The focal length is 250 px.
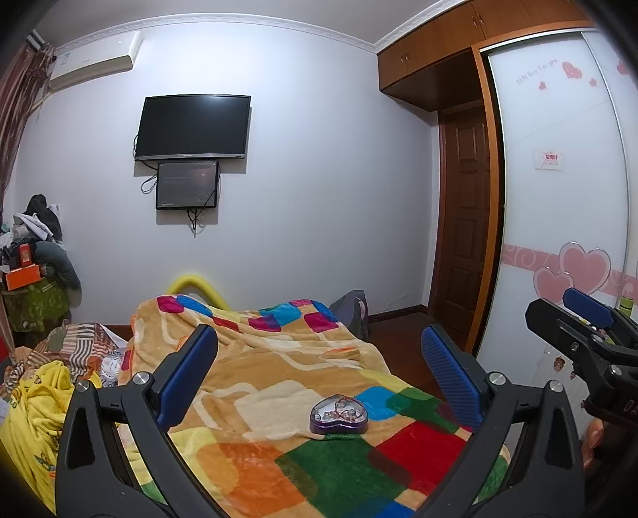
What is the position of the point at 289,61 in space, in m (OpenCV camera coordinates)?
(-0.223, -1.462, 1.393)

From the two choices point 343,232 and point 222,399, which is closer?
point 222,399

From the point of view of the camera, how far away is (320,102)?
155.3cm

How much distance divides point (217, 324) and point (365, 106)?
1870 millimetres

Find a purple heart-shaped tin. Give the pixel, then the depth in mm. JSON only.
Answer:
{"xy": [339, 414], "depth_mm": 378}

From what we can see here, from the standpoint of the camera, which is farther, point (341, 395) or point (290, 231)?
point (290, 231)

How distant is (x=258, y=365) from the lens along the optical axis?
51.4 centimetres

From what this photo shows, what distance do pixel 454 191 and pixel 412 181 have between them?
0.40m

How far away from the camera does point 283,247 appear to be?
1.65 meters

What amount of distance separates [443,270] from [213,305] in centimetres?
194.7

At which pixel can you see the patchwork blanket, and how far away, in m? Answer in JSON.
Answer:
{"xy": [278, 381], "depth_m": 0.481}

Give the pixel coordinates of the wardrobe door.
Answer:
[559, 199]

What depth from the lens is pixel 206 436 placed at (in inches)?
10.79

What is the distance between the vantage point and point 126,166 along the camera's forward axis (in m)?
1.12

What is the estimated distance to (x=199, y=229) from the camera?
1.41m

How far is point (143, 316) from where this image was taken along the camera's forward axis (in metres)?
0.67

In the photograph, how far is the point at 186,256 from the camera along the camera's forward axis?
140.6cm

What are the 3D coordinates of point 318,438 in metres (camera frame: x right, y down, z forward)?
(-0.001, 0.306, 0.331)

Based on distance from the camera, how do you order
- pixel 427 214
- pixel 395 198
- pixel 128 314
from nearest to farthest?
1. pixel 128 314
2. pixel 395 198
3. pixel 427 214

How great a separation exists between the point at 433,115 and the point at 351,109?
967 millimetres
